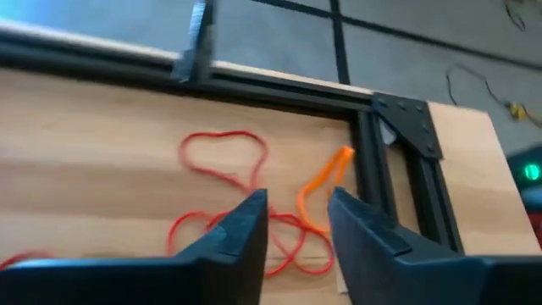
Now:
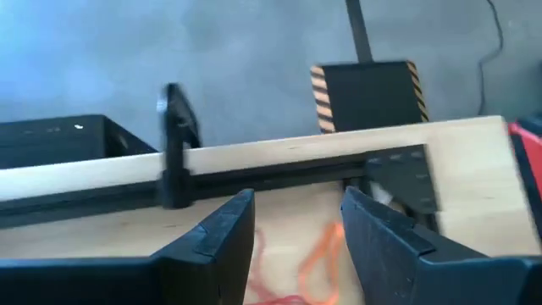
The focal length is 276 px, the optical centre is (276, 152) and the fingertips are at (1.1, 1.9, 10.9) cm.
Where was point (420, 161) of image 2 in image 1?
[424, 114]
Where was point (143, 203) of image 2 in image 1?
[158, 76]
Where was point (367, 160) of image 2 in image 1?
[373, 99]
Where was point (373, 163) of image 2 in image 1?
[379, 102]
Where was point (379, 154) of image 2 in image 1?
[385, 97]
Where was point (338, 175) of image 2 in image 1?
[345, 105]
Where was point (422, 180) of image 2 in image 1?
[426, 129]
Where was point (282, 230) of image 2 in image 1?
[286, 148]
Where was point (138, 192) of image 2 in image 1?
[154, 67]
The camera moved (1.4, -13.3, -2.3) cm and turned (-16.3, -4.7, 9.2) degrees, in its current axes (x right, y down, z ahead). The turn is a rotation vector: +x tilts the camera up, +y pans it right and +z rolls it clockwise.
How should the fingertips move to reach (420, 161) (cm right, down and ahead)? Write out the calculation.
Same point in image 1: (424, 114)
Lens distortion: small
With the camera's turn undone = (424, 114) rotated by (16.3, 4.7, -9.2) degrees = (456, -6)
Disparity in y = -6 − 161 = -167 px
Pixels from centre = -6 − 152 = -158 px
Depth = (focal length × move down − pixels from centre × move ahead) / disparity = (276 × (-13.3) − (-158) × (-2.3)) / (-167) = (-3670.8 − 363.4) / (-167) = -4034.2 / (-167) = 24.2 cm
Right of the camera = (x − centre x) × depth / focal length = (420 − 276) × 24.2 / 276 = 12.6 cm
Down from the camera = (y − centre y) × depth / focal length = (161 − 152) × 24.2 / 276 = 0.8 cm
From the fingertips = (right, down, depth) − fingertips = (12.6, 0.8, 24.2) − (1.1, 1.9, 10.9) = (11.5, -1.1, 13.3) cm
Between the fingers? no
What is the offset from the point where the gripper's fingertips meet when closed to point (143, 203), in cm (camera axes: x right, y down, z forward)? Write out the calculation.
Same point in image 1: (158, 76)
Lens distortion: small
With the camera's turn undone = (158, 76) rotated by (16.3, 4.7, -9.2) degrees = (154, 8)
Disparity in y = 8 − 203 = -195 px
Pixels from centre = 8 − 152 = -144 px
Depth = (focal length × move down − pixels from centre × move ahead) / disparity = (276 × (-13.3) − (-144) × (-2.3)) / (-195) = (-3670.8 − 331.2) / (-195) = -4002 / (-195) = 20.5 cm
Right of the camera = (x − centre x) × depth / focal length = (143 − 276) × 20.5 / 276 = -9.9 cm
Down from the camera = (y − centre y) × depth / focal length = (203 − 152) × 20.5 / 276 = 3.8 cm
From the fingertips = (right, down, depth) − fingertips = (-9.9, 3.8, 20.5) − (1.1, 1.9, 10.9) = (-11.0, 1.9, 9.6) cm
Between the fingers? no
